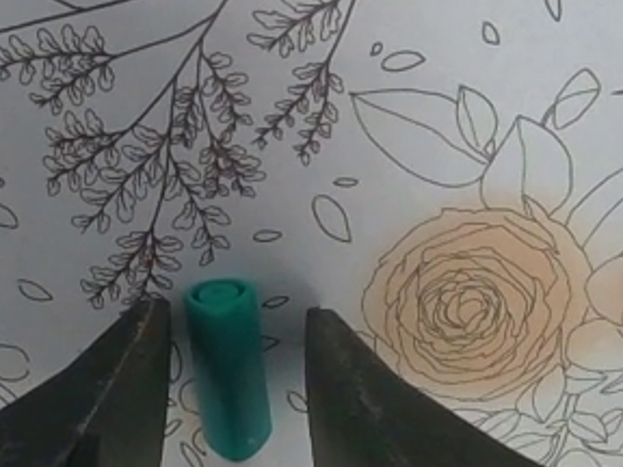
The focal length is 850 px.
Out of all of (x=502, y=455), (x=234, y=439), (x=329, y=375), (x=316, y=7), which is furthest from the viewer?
(x=234, y=439)

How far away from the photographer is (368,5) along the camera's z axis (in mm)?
132

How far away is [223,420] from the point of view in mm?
153

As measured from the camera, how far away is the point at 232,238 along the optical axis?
0.476 feet

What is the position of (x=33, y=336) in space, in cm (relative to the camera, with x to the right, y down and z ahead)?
(-5.0, 1.9, 15.0)

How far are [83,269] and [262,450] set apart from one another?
0.049 metres

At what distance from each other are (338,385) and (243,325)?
0.143ft

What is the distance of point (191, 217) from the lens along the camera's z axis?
14.3 centimetres

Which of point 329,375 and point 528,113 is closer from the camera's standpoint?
point 329,375

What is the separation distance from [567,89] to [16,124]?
8.9cm

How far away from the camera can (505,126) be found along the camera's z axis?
5.53 inches

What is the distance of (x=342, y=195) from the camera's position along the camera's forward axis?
143 millimetres

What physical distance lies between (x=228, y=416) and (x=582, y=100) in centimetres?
8.1

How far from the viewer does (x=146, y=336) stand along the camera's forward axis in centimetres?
12.7

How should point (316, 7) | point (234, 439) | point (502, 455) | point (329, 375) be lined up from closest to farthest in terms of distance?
point (502, 455), point (329, 375), point (316, 7), point (234, 439)

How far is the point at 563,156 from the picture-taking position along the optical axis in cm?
14.3

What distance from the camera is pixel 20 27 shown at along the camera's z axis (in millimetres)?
129

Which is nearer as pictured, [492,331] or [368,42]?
[368,42]

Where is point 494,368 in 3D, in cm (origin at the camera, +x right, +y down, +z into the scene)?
(3.3, 2.5, 15.8)

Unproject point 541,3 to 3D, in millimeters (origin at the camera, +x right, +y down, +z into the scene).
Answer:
(35, -36, 133)

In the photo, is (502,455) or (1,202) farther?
(1,202)

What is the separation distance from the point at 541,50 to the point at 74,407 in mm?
90
